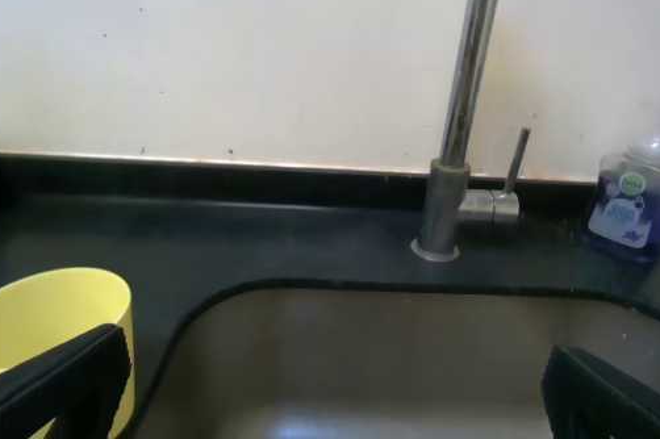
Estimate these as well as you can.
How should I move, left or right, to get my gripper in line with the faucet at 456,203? The answer is right.
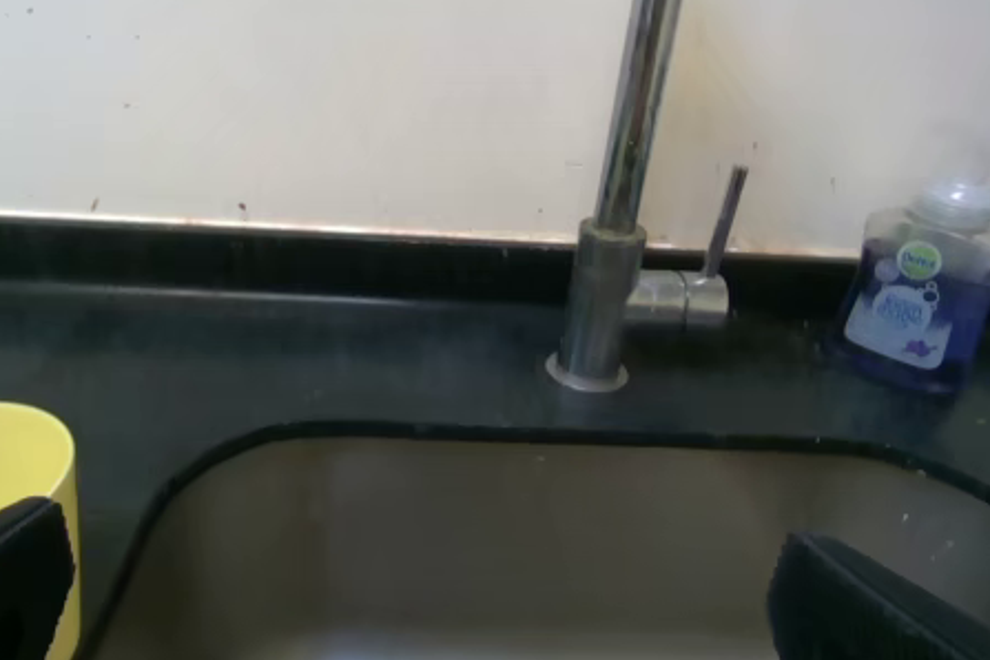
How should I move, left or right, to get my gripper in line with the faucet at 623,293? The answer is right.
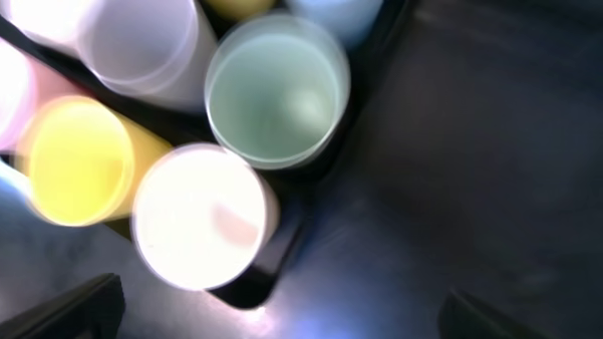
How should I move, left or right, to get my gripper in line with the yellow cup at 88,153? The answer is left.
